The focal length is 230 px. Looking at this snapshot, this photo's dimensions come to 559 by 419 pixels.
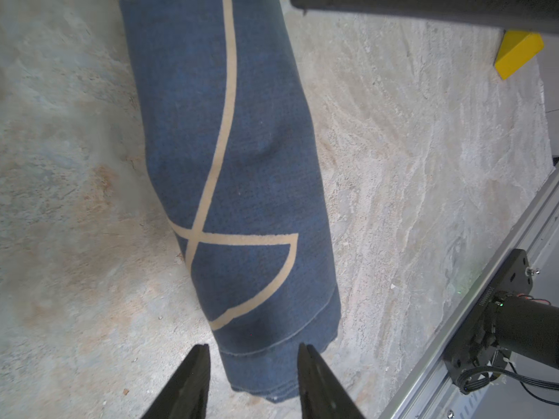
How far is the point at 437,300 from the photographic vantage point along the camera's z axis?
11.33 inches

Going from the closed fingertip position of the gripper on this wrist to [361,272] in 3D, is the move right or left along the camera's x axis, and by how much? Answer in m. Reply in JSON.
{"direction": "right", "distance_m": 0.084}

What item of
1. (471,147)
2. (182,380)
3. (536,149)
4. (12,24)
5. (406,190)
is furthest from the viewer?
(536,149)

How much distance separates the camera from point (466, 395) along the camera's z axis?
1.050 ft

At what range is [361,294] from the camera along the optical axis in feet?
0.743

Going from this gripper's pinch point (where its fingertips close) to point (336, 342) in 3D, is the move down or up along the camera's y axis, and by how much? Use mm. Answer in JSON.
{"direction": "down", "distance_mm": 59}

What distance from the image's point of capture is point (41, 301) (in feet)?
0.359

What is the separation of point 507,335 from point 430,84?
291mm

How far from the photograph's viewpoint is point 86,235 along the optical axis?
118 mm

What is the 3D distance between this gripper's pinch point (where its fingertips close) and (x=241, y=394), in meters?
0.107

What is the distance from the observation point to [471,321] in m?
0.309

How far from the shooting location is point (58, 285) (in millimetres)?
113

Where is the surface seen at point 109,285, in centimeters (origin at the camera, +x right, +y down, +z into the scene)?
(-9.7, 4.0, 12.4)

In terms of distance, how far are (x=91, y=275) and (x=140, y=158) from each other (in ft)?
0.219

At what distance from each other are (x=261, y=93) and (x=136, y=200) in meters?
0.090

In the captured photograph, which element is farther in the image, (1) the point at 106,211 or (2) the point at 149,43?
(1) the point at 106,211

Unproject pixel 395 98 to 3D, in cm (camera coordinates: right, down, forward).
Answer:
(10.8, -9.8, 23.5)

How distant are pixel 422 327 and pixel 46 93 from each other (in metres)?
0.370

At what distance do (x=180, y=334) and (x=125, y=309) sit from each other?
37 mm

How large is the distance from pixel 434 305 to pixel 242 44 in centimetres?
31.7

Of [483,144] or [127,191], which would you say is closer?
[127,191]

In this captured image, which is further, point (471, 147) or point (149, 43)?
point (471, 147)

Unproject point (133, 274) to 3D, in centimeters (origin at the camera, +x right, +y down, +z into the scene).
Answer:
(-8.6, 3.6, 13.0)

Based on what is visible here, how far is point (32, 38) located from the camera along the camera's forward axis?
0.344 ft

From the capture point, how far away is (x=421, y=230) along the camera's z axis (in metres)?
0.267

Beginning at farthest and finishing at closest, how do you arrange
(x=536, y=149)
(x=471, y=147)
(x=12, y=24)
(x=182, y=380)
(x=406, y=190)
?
1. (x=536, y=149)
2. (x=471, y=147)
3. (x=406, y=190)
4. (x=12, y=24)
5. (x=182, y=380)

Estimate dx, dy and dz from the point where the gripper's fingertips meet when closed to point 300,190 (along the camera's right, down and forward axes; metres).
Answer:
(0.018, -0.061, 0.017)
